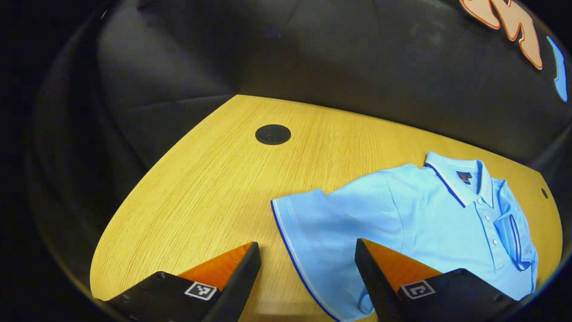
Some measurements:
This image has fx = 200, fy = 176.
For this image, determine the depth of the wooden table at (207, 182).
The estimated depth of the wooden table at (207, 182) from the camera is 0.218 metres.
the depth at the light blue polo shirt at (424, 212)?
From the viewpoint of this photo, the light blue polo shirt at (424, 212) is 0.179 metres away.
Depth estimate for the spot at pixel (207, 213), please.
The spot at pixel (207, 213) appears at a camera distance of 0.186 metres.
